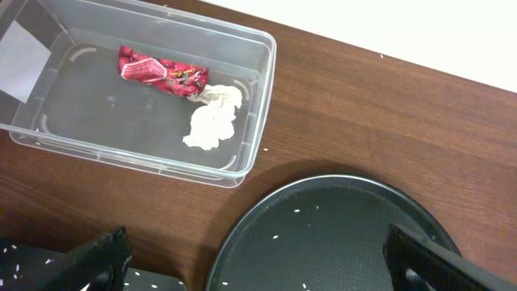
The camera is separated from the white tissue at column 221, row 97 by 37.3 centimeters.
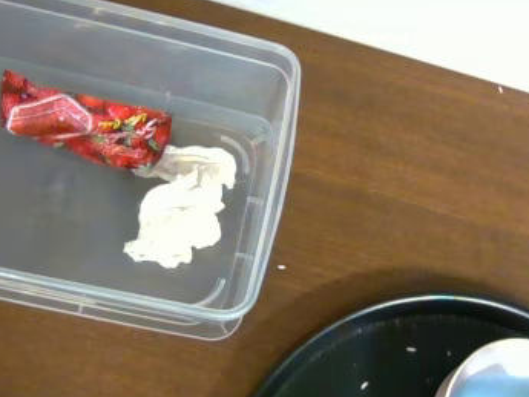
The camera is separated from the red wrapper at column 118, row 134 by 38.1 centimeters.
